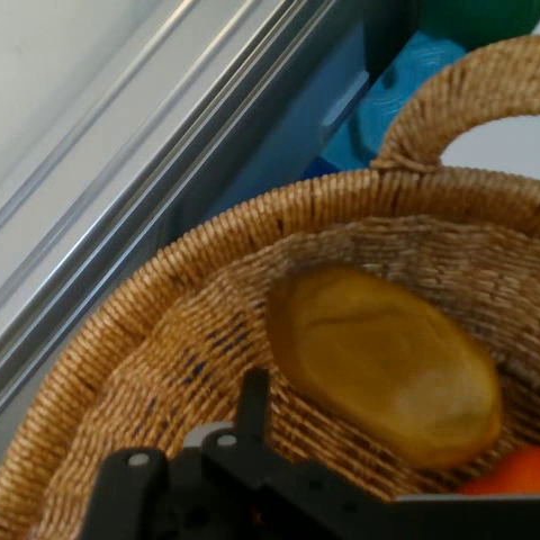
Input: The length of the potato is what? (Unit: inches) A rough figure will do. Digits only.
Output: 4
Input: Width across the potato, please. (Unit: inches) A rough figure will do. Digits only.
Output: 2
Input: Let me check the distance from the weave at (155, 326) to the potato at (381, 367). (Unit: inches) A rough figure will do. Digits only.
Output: 3
